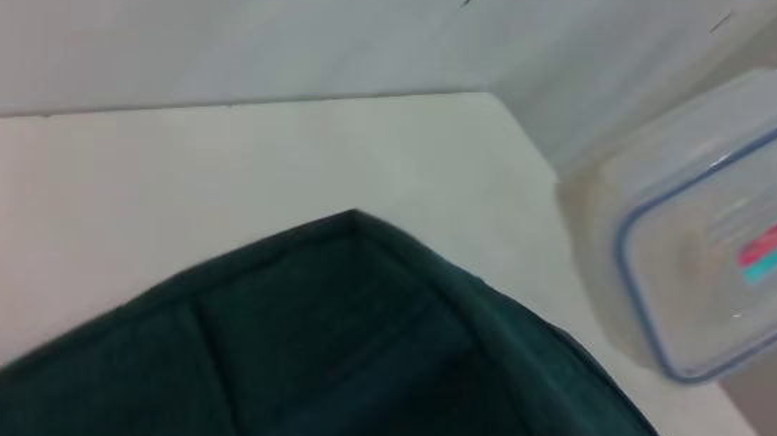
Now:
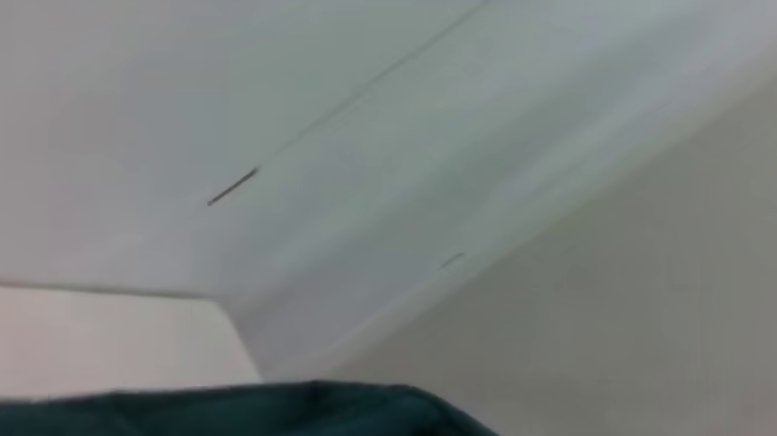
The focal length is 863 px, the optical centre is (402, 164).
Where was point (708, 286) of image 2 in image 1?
out of view
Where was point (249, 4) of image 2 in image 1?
out of view
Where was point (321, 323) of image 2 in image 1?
[593, 100]
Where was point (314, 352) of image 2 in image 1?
[591, 129]
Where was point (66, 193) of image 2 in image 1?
[339, 16]
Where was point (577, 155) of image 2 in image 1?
out of view
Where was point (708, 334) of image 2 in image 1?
out of view
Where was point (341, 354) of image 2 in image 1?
[619, 128]
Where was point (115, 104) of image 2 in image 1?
out of view
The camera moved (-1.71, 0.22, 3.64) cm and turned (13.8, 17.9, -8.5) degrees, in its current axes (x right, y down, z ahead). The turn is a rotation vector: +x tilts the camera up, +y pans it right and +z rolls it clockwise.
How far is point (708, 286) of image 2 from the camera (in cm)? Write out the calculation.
In image 1: out of view, so can't triangulate
Depth ≈ 148.0 cm
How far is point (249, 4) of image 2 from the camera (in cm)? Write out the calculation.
In image 1: out of view, so can't triangulate
Depth ≈ 42.8 cm
